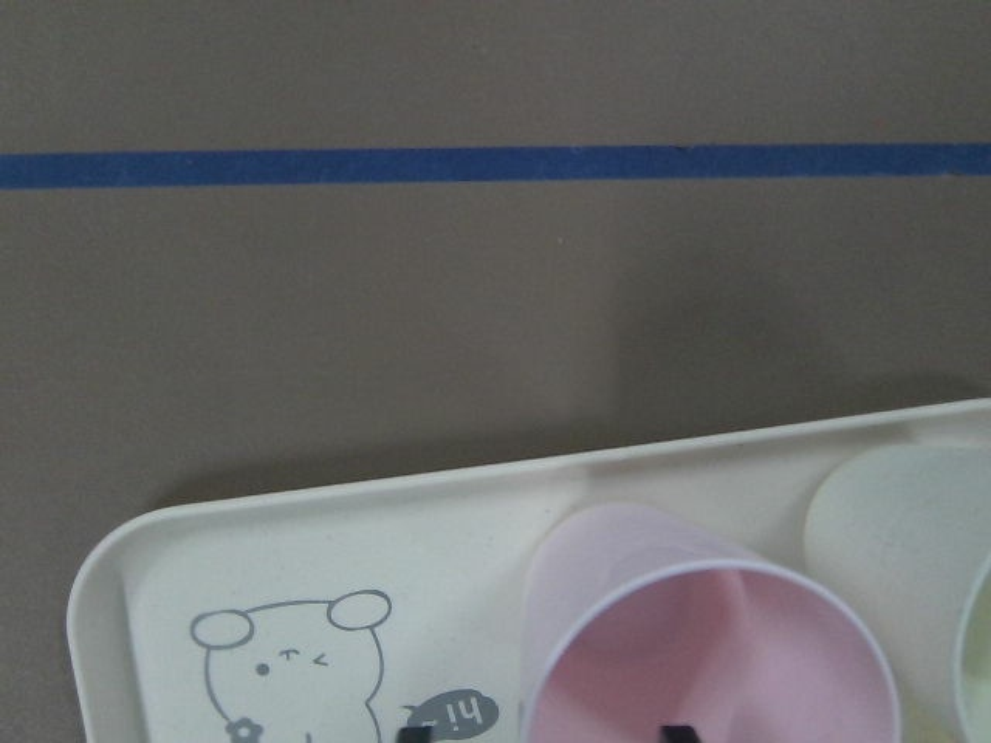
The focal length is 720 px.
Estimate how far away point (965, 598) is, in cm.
14.1
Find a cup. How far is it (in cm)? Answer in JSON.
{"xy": [661, 626], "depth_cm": 22.2}
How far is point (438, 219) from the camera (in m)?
0.212
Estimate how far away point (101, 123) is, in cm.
20.3
